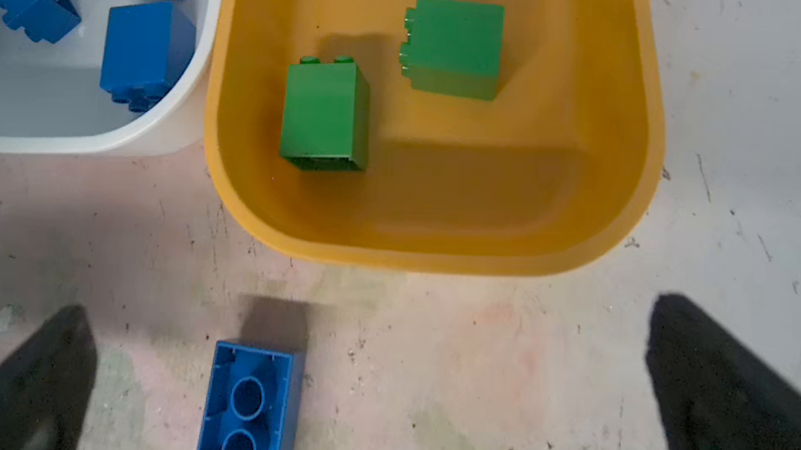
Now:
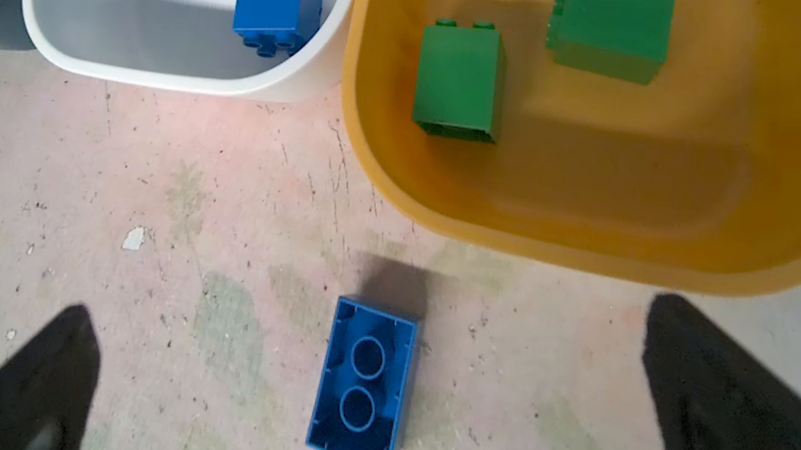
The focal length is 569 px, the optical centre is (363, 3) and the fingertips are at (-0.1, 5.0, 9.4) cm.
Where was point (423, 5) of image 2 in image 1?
[289, 46]
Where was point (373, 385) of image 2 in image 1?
[254, 426]
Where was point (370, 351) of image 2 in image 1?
[249, 391]
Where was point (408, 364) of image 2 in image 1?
[288, 397]
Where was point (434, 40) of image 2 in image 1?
[298, 78]
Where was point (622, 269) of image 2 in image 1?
[483, 267]
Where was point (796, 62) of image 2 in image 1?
[602, 66]
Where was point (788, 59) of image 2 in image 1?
[598, 65]
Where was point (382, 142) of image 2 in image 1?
[249, 181]
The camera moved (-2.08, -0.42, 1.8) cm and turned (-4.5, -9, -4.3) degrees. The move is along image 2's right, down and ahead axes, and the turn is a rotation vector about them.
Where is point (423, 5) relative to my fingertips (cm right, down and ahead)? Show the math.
In image 1: (289, 46)
Lens distortion: small
With the camera's turn undone = (289, 46) rotated by (4.5, 9, 4.3) degrees = (378, -1)
Shift in x = 378 - 423 = -45 px
Pixels from centre = 378 - 363 = 15 px
Depth = (focal length · move right - pixels from centre · move ahead) / shift = (569 · (-2.08) - 15 · 1.8) / (-45) = (-1183.52 - 27) / (-45) = -1210.52 / (-45) = 26.9 cm
Right of the camera = (x - centre x) · depth / focal length = (423 - 363) · 26.9 / 569 = 2.8 cm
Down from the camera = (y - centre y) · depth / focal length = (5 - 3) · 26.9 / 569 = 0.1 cm
From the fingertips = (right, down, depth) - fingertips = (2.8, 0.1, 26.9) - (-0.1, 5.0, 9.4) = (2.9, -4.9, 17.5) cm
Between the fingers? no
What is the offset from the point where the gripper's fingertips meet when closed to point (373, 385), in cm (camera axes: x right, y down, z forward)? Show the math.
In image 1: (254, 426)
Lens distortion: small
With the camera's turn undone = (254, 426) rotated by (4.5, 9, 4.3) degrees = (320, 347)
Shift in x = 320 - 373 = -53 px
Pixels from centre = 320 - 363 = -43 px
Depth = (focal length · move right - pixels from centre · move ahead) / shift = (569 · (-2.08) - (-43) · 1.8) / (-53) = (-1183.52 - (-77.4)) / (-53) = -1106.12 / (-53) = 20.9 cm
Right of the camera ≈ 0.3 cm
Down from the camera ≈ 13.2 cm
From the fingertips = (right, down, depth) - fingertips = (0.3, 13.2, 20.9) - (-0.1, 5.0, 9.4) = (0.4, 8.2, 11.5) cm
Between the fingers? no
